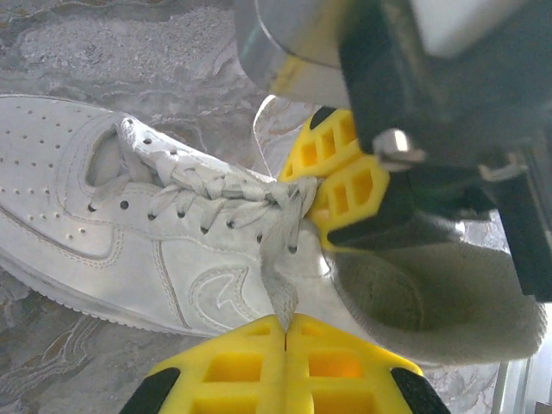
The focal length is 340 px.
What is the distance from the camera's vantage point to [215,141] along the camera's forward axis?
0.789 feet

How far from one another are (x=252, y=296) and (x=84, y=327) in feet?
0.366

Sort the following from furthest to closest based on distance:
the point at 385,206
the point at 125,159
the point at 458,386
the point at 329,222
1. the point at 458,386
2. the point at 125,159
3. the point at 329,222
4. the point at 385,206

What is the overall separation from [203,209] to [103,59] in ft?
0.554

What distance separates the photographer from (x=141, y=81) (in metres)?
0.237

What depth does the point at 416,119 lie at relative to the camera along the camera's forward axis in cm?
4.8

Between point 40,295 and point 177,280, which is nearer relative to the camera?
point 177,280

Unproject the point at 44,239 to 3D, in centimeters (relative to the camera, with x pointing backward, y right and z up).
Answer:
(-14.9, -10.5, -1.4)

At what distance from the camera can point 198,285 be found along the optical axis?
0.146 meters

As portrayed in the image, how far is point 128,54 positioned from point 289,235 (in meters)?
0.202

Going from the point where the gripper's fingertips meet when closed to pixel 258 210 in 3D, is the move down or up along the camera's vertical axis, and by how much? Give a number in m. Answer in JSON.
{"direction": "up", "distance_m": 0.034}

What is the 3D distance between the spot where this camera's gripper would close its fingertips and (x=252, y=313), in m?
0.053

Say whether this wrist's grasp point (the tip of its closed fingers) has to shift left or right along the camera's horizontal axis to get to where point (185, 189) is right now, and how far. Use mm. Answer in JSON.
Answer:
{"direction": "left", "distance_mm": 41}

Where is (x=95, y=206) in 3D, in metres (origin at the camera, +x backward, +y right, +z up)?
(-0.146, -0.080, 0.000)

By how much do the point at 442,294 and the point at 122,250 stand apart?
0.475 ft

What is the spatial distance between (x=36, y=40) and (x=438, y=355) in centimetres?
29.7

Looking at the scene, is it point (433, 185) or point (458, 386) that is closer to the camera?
point (433, 185)

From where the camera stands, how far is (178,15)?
0.262 meters

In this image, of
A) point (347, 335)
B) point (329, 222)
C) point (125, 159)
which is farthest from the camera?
point (125, 159)

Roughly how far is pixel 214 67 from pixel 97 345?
0.666 ft

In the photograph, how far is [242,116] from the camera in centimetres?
25.2

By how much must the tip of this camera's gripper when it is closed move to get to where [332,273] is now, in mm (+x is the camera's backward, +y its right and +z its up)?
(-36, 19, 10)

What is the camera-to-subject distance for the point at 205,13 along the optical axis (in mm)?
269

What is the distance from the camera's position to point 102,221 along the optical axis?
0.482 ft

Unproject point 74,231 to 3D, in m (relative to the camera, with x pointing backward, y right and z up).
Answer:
(-0.148, -0.091, -0.011)

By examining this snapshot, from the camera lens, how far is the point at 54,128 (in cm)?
15.2

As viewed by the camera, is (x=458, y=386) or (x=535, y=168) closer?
(x=535, y=168)
